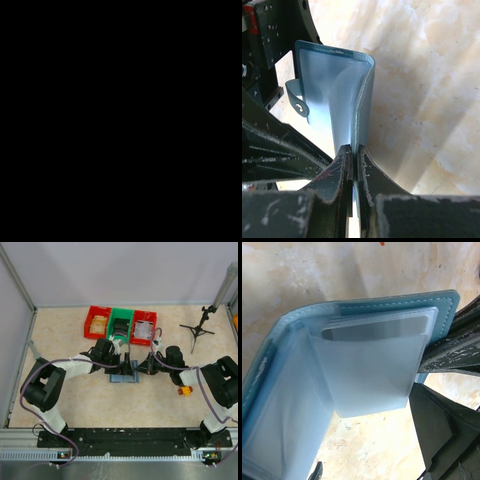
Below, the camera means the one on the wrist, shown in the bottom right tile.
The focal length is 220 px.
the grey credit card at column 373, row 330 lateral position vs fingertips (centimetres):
1.2 to the right
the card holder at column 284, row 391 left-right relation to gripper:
left
